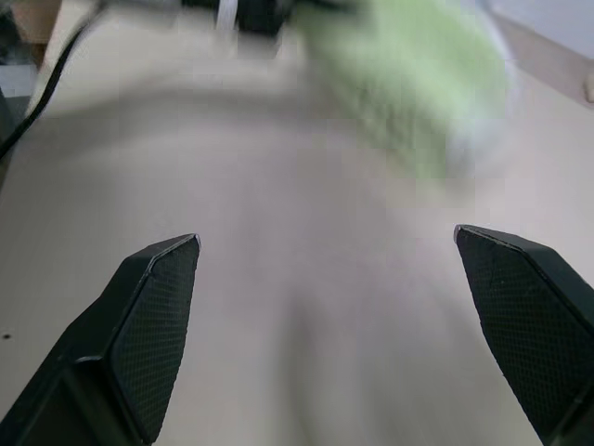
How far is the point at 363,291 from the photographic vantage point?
18.2 centimetres

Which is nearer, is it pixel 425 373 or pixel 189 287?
pixel 189 287

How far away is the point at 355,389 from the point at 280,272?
2.57 inches

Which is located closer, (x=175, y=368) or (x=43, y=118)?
(x=175, y=368)

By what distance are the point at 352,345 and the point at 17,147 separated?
0.790 ft

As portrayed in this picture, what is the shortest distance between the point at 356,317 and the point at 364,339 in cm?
1.1

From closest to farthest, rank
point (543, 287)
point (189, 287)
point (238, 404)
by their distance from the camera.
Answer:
point (543, 287)
point (189, 287)
point (238, 404)

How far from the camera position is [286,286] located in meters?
0.181

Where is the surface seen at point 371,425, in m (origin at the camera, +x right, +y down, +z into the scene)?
(0.030, 0.078, 0.139)

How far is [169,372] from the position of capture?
0.078 metres

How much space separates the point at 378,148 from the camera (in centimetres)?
27.0

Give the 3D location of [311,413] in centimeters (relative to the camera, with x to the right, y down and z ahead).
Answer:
(0.7, 7.5, 14.2)

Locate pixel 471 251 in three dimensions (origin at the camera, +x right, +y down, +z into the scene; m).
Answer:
(0.047, 0.008, 0.097)

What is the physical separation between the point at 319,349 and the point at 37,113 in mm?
253

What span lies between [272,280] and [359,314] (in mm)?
45

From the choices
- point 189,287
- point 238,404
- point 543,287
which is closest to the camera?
point 543,287

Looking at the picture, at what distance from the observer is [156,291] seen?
0.072 metres

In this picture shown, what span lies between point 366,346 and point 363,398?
0.075 feet

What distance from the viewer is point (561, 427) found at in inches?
2.50

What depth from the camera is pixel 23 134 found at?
24.3 cm

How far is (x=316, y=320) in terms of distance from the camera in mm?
170

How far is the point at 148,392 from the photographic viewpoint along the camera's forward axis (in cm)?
6.8
